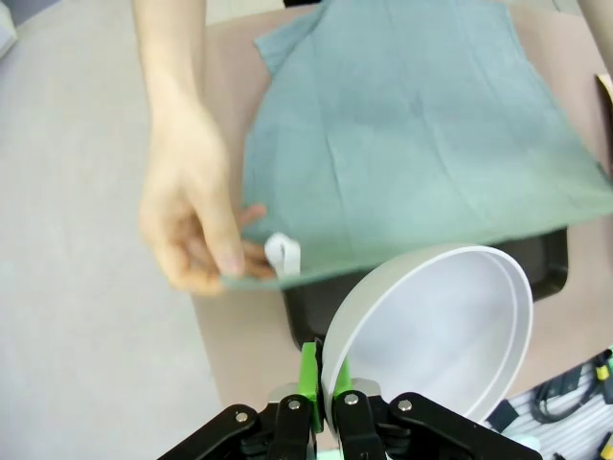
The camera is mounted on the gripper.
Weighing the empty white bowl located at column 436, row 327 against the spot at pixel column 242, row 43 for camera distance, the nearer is the empty white bowl located at column 436, row 327.
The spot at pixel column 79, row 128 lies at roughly 100.9 centimetres from the camera.
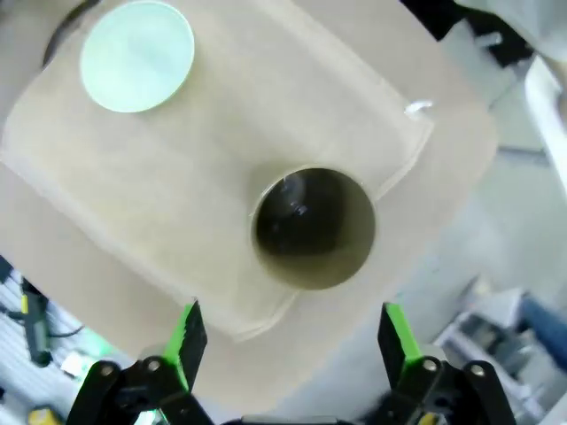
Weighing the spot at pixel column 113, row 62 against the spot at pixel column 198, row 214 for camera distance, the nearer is the spot at pixel column 113, row 62.
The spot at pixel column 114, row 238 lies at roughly 33.4 centimetres from the camera.
